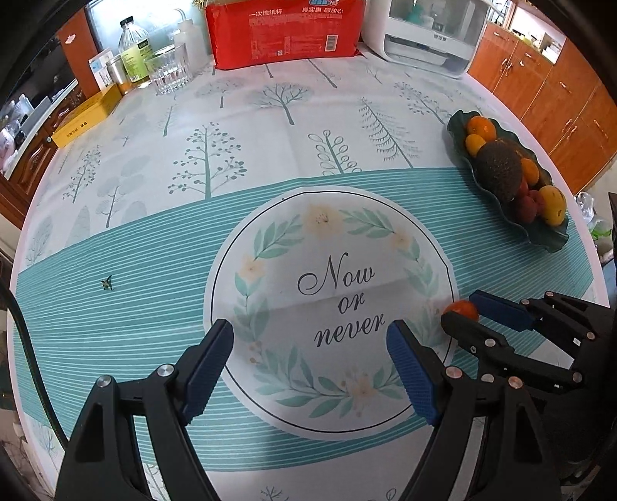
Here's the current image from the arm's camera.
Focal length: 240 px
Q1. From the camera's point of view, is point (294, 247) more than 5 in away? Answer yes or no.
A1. yes

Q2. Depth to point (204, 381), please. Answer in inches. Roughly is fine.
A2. Approximately 3 in.

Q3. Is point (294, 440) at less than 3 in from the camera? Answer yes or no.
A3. no

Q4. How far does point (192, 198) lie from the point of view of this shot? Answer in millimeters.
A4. Point (192, 198) sits about 199 mm away.

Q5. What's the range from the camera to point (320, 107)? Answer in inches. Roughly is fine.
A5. About 10 in.

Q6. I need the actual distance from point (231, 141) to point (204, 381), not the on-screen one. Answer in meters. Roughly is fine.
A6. The distance is about 0.24 m.

